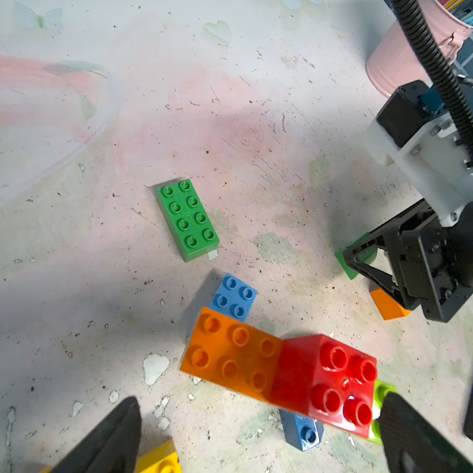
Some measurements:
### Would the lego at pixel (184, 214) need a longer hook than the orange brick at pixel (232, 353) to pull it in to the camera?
Yes

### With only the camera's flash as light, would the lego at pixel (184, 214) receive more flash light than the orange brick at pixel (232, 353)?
No

